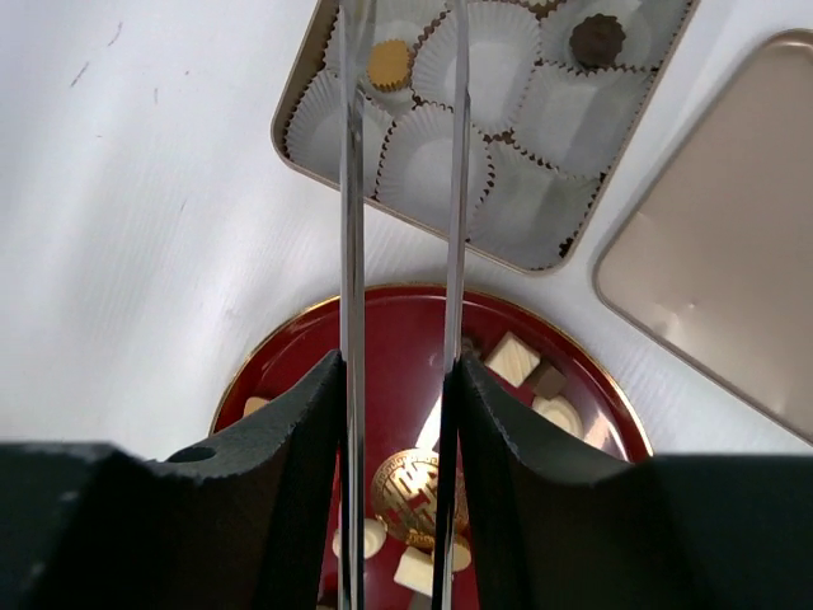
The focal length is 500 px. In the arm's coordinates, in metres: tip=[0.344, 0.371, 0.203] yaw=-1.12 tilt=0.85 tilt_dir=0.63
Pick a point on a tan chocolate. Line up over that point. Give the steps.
Tan chocolate: at (388, 59)
Going straight down, the gripper lands at: (456, 321)
Error right in the image: about -0.042 m
Error up in the image: about 0.163 m
Image right, in the arm's axes = (cos(yaw), sin(yaw)) = (cos(-1.12), sin(-1.12)) = (0.436, -0.900)
Image up, in the arm's axes = (-sin(yaw), cos(yaw)) = (0.900, 0.436)
Move = error right * image right + error up * image up = -0.042 * (0.436, -0.900) + 0.163 * (0.900, 0.436) = (0.128, 0.109) m
Target = tip + move = (0.344, 0.371) + (0.128, 0.109) = (0.472, 0.480) m
Length of the move = sqrt(0.128^2 + 0.109^2) = 0.168 m
Lined up to begin with (within 0.02 m)? 0.168 >= 0.02, so no
